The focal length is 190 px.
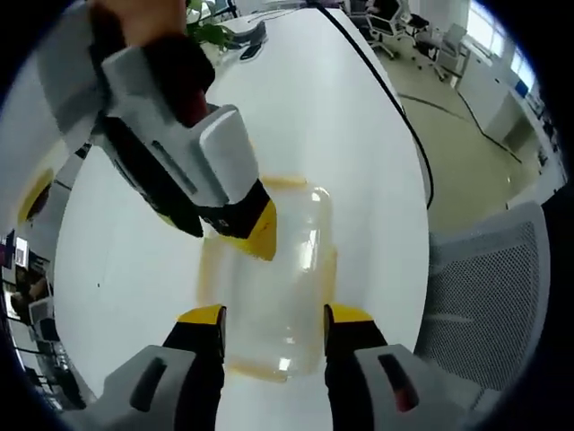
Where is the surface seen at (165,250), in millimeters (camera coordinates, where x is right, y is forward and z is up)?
(-183, 250, -51)

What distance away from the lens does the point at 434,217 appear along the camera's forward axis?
2.910ft

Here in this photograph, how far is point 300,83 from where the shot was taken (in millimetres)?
322

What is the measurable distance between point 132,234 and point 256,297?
26.9 cm

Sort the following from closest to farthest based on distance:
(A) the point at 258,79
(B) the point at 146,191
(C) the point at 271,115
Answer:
(B) the point at 146,191, (C) the point at 271,115, (A) the point at 258,79

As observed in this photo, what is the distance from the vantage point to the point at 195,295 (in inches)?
8.74

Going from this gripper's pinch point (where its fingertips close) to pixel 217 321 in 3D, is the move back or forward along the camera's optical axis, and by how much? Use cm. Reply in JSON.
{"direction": "back", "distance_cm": 4.9}

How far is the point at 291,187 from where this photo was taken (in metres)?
0.249

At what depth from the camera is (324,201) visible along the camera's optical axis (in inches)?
9.28

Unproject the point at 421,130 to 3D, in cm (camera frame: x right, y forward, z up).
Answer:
(106.1, 106.6, 67.2)

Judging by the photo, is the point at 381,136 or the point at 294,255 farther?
the point at 381,136

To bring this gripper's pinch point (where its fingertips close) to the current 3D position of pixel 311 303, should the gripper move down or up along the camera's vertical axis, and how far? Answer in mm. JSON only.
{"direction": "down", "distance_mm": 47}

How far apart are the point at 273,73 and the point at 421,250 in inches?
18.06

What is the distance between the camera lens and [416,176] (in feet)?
0.737

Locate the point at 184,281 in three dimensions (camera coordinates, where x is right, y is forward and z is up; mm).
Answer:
(-140, 230, -89)

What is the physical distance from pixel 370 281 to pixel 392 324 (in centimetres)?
6.5

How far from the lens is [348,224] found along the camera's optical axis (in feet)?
0.726

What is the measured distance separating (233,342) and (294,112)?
361mm

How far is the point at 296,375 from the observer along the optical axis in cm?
17.1

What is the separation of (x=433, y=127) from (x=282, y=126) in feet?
5.156

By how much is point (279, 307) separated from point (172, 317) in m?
0.164

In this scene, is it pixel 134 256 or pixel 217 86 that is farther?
pixel 217 86

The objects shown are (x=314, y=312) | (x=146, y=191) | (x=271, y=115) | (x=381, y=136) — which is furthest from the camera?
(x=271, y=115)

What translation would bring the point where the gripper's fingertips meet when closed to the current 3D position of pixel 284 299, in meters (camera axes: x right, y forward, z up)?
(0.004, 0.082, -0.044)

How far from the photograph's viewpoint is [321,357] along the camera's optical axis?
0.576 feet

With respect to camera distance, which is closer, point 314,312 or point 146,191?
point 146,191

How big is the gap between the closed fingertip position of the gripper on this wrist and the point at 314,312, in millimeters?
99
